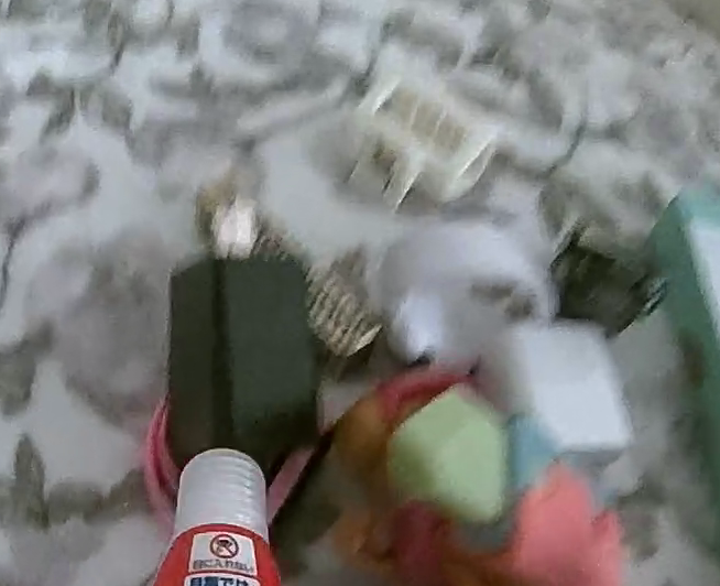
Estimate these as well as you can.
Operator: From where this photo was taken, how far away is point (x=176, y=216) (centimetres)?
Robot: 20.8 cm
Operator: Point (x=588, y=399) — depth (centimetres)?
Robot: 15.7 cm
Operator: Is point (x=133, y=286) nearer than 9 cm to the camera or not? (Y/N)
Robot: N
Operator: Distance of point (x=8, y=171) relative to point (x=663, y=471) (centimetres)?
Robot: 23.3 cm
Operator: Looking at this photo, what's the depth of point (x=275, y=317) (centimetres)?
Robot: 15.4 cm
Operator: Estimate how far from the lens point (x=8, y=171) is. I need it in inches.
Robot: 8.4 in
